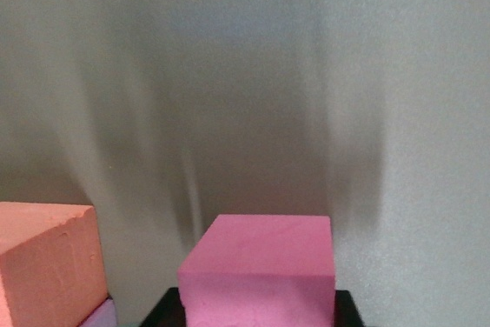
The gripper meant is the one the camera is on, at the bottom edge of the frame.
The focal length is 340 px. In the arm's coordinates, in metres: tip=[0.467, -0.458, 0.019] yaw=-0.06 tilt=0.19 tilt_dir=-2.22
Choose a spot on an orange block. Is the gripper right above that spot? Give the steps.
Orange block: at (44, 273)
Spot straight below the gripper: (259, 313)
Gap right in the picture ≈ -0.098 m
Gap up in the picture ≈ 0.025 m
Picture right, in the arm's axes = (cos(yaw), sin(yaw)) = (cos(-0.06), sin(-0.06)) = (0.998, -0.060)
Picture up, in the arm's axes = (-sin(yaw), cos(yaw)) = (0.060, 0.998)
Move = gap right × picture right + gap up × picture up = -0.098 × (0.998, -0.060) + 0.025 × (0.060, 0.998) = (-0.096, 0.031) m
New position = tip + move = (0.467, -0.458) + (-0.096, 0.031) = (0.371, -0.427) m
Distance to move = √((-0.096)² + 0.031²) = 0.101 m
Lined up (within 0.02 m)? 0.101 ≥ 0.02, so no
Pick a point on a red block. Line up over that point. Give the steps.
Red block: at (260, 308)
Spot straight below the gripper: (259, 313)
Gap right in the picture ≈ 0.006 m
Gap up in the picture ≈ 0.026 m
Picture right, in the arm's axes = (cos(yaw), sin(yaw)) = (cos(-0.06), sin(-0.06)) = (0.998, -0.060)
Picture up, in the arm's axes = (-sin(yaw), cos(yaw)) = (0.060, 0.998)
Move = gap right × picture right + gap up × picture up = 0.006 × (0.998, -0.060) + 0.026 × (0.060, 0.998) = (0.008, 0.026) m
New position = tip + move = (0.467, -0.458) + (0.008, 0.026) = (0.475, -0.432) m
Distance to move = √(0.008² + 0.026²) = 0.027 m
Already lined up (within 0.02 m)? 0.027 ≥ 0.02, so no
